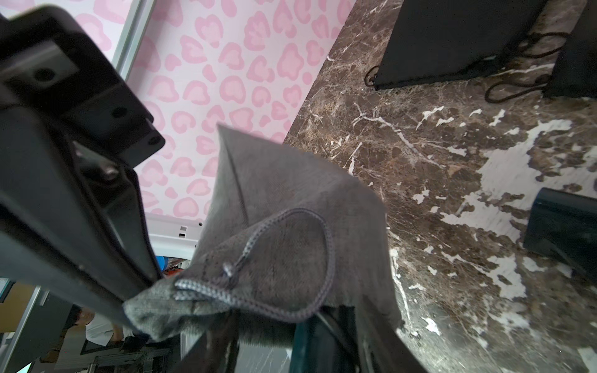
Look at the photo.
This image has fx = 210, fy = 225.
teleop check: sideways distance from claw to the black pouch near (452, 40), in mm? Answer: 225 mm right, more or less.
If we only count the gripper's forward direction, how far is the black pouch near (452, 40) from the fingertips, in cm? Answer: The black pouch near (452, 40): 30.0 cm.
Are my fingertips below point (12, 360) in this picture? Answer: No.
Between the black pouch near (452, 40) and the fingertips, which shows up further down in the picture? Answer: The fingertips are further down in the picture.
